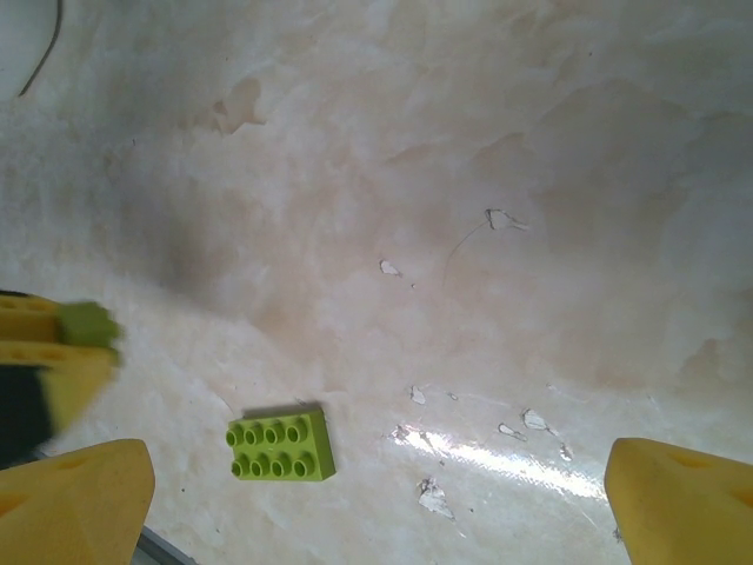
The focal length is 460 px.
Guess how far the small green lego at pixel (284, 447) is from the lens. ~22.6 cm
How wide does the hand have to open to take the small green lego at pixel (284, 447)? ~3.0 cm
